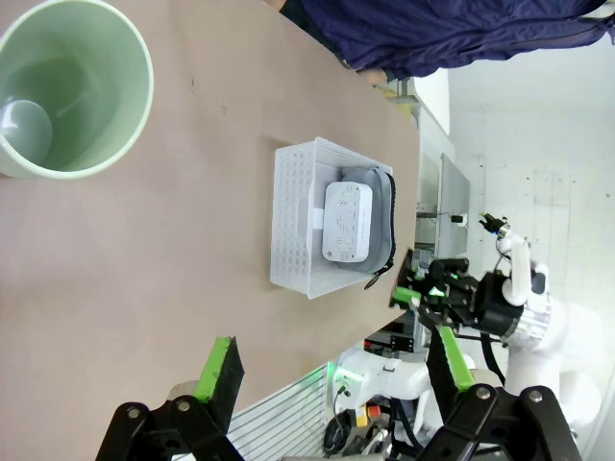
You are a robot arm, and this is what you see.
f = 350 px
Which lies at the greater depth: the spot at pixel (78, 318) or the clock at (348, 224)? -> clock at (348, 224)
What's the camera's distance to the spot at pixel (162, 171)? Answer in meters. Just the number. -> 0.334
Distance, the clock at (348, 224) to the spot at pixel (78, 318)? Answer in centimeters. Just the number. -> 43.1
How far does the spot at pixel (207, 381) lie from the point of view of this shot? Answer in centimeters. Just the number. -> 10.8
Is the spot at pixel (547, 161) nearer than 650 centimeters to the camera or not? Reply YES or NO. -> YES
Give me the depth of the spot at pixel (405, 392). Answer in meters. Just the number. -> 0.917
